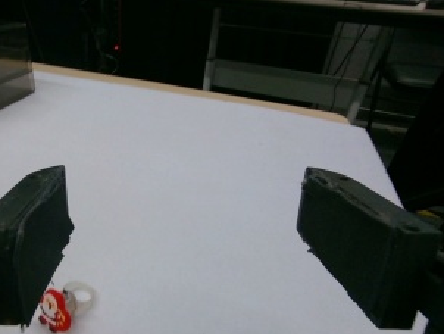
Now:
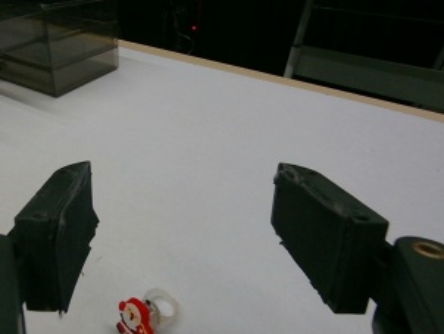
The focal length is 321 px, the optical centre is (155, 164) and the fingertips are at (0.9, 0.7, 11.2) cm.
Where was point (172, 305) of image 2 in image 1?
[90, 293]
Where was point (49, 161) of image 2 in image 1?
out of view
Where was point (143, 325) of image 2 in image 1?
[60, 311]
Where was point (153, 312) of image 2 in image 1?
[69, 299]
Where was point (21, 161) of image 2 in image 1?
out of view
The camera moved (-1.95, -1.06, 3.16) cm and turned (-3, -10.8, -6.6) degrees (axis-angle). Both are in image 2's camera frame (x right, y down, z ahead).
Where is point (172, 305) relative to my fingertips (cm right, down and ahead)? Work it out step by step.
Match in image 1: (90, 293)
Lens distortion: small
With the camera's turn undone = (90, 293) rotated by (3, 10.8, 6.6) degrees = (139, 267)
Disparity in y = 267 - 305 = -38 px
Pixels from centre = 267 - 164 = 103 px
Depth = (focal length * move down - pixels from centre * move ahead) / disparity = (321 * (-1.06) - 103 * 3.16) / (-38) = (-340.26 - 325.48) / (-38) = -665.74 / (-38) = 17.5 cm
Right of the camera = (x - centre x) * depth / focal length = (172 - 155) * 17.5 / 321 = 0.9 cm
Down from the camera = (y - centre y) * depth / focal length = (305 - 164) * 17.5 / 321 = 7.7 cm
From the fingertips = (right, down, depth) - fingertips = (0.9, 7.7, 17.5) - (0.9, 0.7, 11.2) = (0.0, 7.0, 6.3) cm
Would the fingertips close on that exact spot? no
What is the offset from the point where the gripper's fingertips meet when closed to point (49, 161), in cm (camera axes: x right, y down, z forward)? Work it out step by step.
Match in image 1: out of view, so can't triangulate
Depth by eye ≈ 29.0 cm
Right of the camera = (x - centre x) * depth / focal length = (49 - 155) * 29.0 / 321 = -9.6 cm
Down from the camera = (y - centre y) * depth / focal length = (161 - 164) * 29.0 / 321 = -0.3 cm
From the fingertips = (right, down, depth) - fingertips = (-9.6, -0.3, 29.0) - (0.9, 0.7, 11.2) = (-10.5, -1.0, 17.8) cm
Would the fingertips close on that exact spot? no
